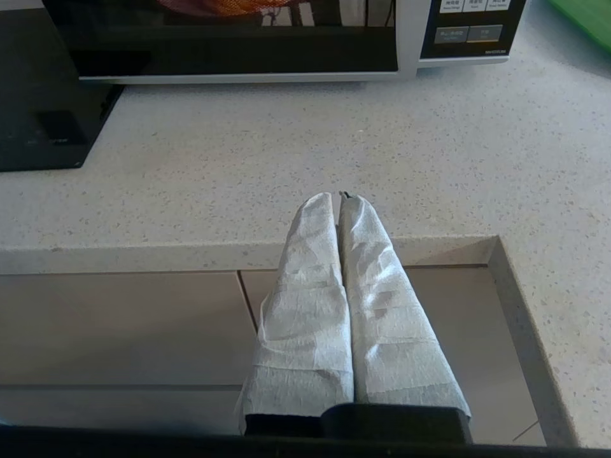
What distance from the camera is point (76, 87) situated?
502mm

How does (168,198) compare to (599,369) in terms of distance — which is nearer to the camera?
(599,369)

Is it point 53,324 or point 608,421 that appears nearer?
point 608,421

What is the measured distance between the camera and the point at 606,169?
0.387 meters

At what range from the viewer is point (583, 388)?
0.262 meters

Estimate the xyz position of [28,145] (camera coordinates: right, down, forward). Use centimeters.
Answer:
(-30.2, -9.1, 43.8)

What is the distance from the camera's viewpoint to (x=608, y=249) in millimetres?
330

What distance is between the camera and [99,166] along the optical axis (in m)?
0.420

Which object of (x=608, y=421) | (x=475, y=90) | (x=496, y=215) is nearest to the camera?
(x=608, y=421)

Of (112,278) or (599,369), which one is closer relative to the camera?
(599,369)

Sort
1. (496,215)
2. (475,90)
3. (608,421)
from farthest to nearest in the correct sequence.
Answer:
(475,90)
(496,215)
(608,421)

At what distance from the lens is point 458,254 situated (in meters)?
0.359

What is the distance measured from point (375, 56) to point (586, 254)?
0.272 meters

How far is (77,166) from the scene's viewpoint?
1.371ft

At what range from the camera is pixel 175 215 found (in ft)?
1.221

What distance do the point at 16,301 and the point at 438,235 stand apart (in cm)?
42.5

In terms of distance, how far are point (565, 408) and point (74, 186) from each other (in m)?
0.445

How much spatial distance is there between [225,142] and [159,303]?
0.181m

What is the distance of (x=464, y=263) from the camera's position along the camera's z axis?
36.7 centimetres

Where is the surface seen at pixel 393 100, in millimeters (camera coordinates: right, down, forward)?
(99, -147, 471)

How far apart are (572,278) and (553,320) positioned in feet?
0.142

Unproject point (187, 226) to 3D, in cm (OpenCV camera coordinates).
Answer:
(-10.5, -0.2, 36.4)

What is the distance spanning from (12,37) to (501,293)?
751mm
